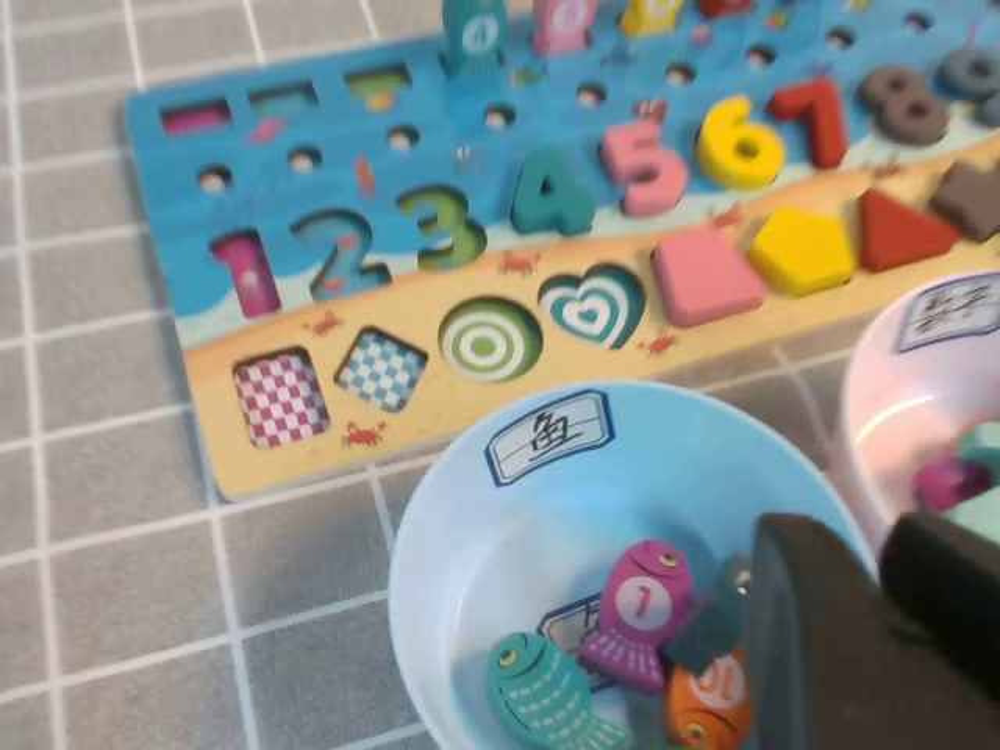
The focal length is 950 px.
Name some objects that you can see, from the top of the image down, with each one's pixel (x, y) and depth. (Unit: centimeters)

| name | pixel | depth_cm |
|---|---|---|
| yellow number six | [735, 152] | 35.8 |
| pink number five | [657, 177] | 34.7 |
| red triangle block | [894, 235] | 33.7 |
| yellow pentagon block | [799, 253] | 32.9 |
| pink square block | [702, 275] | 32.1 |
| wooden number puzzle board | [349, 278] | 32.2 |
| light blue bowl | [522, 522] | 27.9 |
| purple toy fish | [647, 596] | 25.8 |
| teal toy fish | [542, 697] | 24.1 |
| orange toy fish | [713, 710] | 24.3 |

